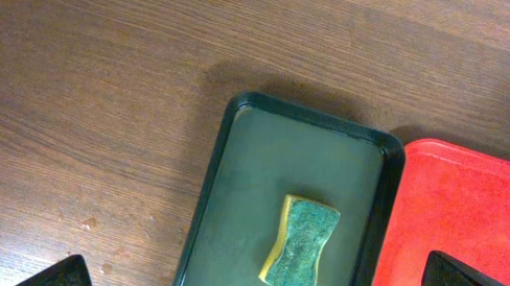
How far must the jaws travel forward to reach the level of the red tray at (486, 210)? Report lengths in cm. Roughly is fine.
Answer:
About 24 centimeters.
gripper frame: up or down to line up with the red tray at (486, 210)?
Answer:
You'd move down.
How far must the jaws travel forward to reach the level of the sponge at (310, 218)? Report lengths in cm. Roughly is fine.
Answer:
About 21 centimeters.
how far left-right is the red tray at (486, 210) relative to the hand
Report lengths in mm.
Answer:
Roughly 259 millimeters to the right.
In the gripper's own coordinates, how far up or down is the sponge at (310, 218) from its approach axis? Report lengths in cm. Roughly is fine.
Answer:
It's 14 centimeters down in the gripper's frame.
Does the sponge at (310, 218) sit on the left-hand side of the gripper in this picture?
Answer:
no
